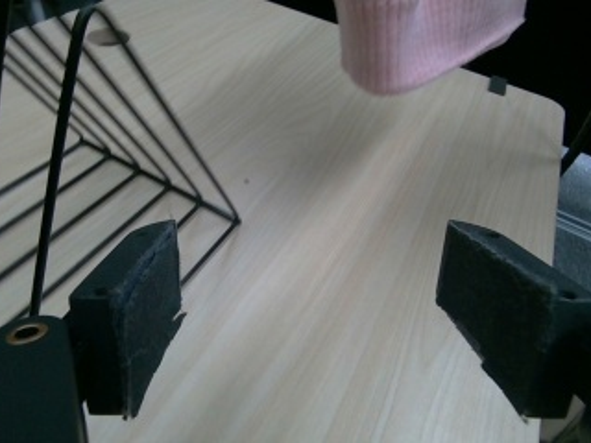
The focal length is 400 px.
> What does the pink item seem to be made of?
It seems to be made of soft, ribbed fabric.
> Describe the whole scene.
Two dark gripper jaws are held open above a light wood-grain table. A black wire rack stands on the left, and part of a pink ribbed cloth item shows at the top. The area beyond the table is mostly dark.
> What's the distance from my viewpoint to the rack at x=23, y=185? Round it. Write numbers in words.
Thirty centimetres
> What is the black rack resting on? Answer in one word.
Table
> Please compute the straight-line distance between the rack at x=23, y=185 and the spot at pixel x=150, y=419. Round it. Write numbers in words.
Twenty-one centimetres
